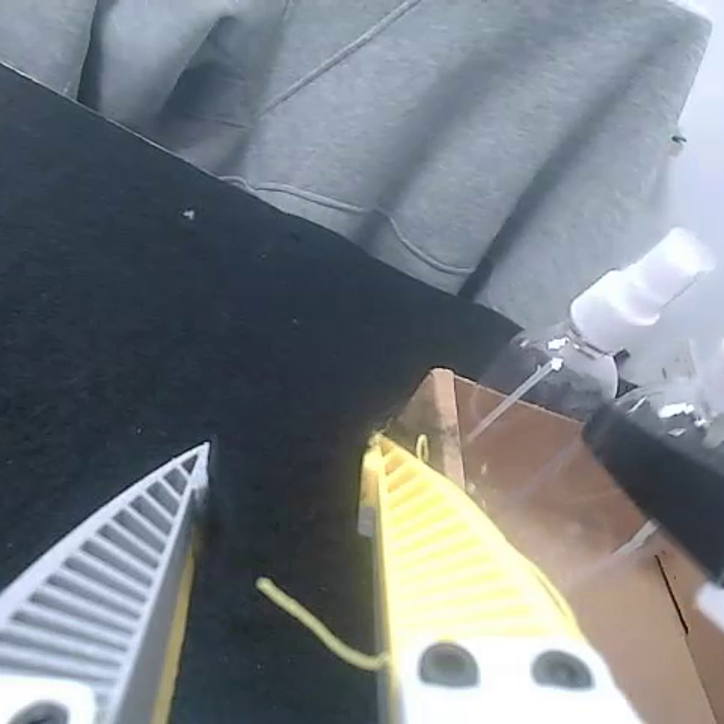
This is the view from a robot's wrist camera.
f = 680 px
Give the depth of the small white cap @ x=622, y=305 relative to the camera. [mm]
230 mm
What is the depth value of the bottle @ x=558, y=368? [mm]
250 mm
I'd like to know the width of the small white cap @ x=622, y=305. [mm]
18 mm
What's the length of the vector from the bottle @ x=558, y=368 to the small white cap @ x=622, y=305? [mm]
33 mm
